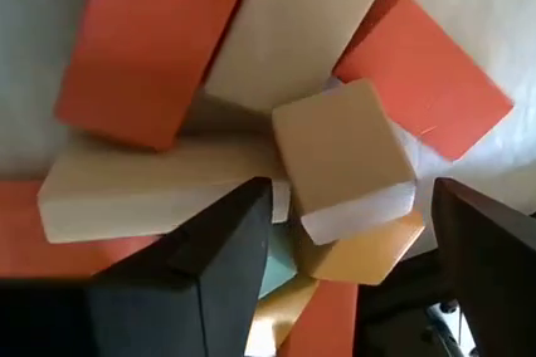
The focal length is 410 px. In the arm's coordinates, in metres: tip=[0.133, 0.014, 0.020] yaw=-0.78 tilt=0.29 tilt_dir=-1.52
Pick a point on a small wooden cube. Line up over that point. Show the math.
Small wooden cube: at (344, 161)
Where the gripper would land: (351, 202)
Error right in the image: about -0.005 m
Error up in the image: about 0.019 m
Image right, in the arm's axes = (cos(yaw), sin(yaw)) = (cos(-0.78), sin(-0.78)) = (0.711, -0.703)
Image up, in the arm's axes = (-sin(yaw), cos(yaw)) = (0.703, 0.711)
Move = error right * image right + error up * image up = -0.005 * (0.711, -0.703) + 0.019 * (0.703, 0.711) = (0.010, 0.017) m
New position = tip + move = (0.133, 0.014) + (0.010, 0.017) = (0.143, 0.031) m
Length of the move = sqrt(0.010^2 + 0.017^2) = 0.01972 m
Lined up already (within 0.02 m)? 0.01972 < 0.02, so yes
